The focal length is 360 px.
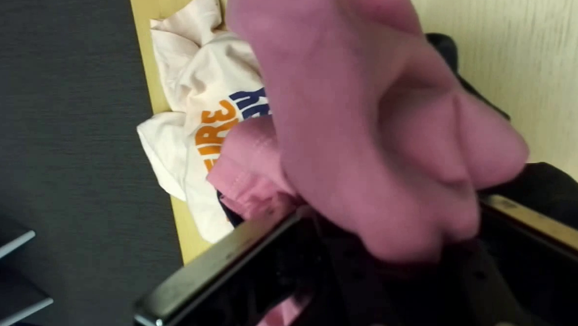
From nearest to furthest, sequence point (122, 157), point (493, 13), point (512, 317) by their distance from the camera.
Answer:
1. point (512, 317)
2. point (493, 13)
3. point (122, 157)

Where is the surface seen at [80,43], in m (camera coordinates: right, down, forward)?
(-0.704, -0.404, 1.231)

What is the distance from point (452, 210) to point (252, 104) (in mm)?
274

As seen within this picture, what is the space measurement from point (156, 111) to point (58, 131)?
122.2cm

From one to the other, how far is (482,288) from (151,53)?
1.246ft

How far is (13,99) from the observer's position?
140.4cm

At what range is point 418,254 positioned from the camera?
100 mm

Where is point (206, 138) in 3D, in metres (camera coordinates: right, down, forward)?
(-0.084, -0.025, 0.369)

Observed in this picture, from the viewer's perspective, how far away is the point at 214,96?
0.363 metres

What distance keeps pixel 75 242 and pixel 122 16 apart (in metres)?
0.980

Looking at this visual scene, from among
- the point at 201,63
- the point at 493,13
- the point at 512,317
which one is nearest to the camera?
the point at 512,317

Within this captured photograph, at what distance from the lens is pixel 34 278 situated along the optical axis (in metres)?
1.724

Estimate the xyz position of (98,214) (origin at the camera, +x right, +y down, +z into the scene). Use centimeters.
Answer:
(-76.9, 20.7, 146.6)

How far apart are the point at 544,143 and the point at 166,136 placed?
0.367 metres

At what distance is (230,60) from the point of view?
342 millimetres

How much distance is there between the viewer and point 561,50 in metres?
0.278

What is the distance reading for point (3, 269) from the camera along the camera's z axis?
5.778ft

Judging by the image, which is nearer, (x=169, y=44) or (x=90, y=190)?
(x=169, y=44)

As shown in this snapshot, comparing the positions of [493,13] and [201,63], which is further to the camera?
[201,63]

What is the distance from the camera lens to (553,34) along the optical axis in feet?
0.907

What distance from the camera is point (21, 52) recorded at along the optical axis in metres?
1.321

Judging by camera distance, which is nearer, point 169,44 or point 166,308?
point 166,308

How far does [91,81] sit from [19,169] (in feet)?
1.926
